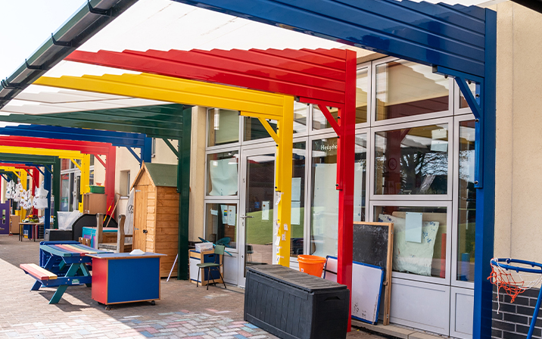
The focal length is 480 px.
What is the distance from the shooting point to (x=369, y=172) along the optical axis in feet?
22.3

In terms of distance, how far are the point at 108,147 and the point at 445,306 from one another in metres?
11.7

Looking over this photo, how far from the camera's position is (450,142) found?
582 cm

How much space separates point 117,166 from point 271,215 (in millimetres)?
7633

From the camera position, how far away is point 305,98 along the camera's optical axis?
6171 mm

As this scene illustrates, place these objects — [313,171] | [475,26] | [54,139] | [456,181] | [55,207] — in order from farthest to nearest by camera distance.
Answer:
[55,207], [54,139], [313,171], [456,181], [475,26]

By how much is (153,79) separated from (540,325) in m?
5.23

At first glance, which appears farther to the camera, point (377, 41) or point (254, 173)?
point (254, 173)

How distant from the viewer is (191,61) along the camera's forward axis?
17.5ft

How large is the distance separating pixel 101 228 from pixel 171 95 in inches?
279

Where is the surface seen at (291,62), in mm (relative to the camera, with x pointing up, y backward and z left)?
(1292, -5860, -250)

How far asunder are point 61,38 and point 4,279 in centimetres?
765

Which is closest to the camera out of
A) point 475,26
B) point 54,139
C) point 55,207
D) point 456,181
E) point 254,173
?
point 475,26

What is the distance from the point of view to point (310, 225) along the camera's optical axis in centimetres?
784

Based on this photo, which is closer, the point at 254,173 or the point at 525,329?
the point at 525,329

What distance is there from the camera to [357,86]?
7.14m

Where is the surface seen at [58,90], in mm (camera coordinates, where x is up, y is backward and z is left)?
(1052, -6392, 2829)

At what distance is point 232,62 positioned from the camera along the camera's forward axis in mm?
5588

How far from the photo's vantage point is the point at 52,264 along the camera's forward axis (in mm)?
9407

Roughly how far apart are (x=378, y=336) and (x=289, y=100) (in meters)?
3.65

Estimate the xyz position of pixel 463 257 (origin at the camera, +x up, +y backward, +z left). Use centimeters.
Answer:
(-103, -559, -224)

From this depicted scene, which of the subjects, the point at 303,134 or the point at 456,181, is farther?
the point at 303,134

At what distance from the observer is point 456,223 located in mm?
5673
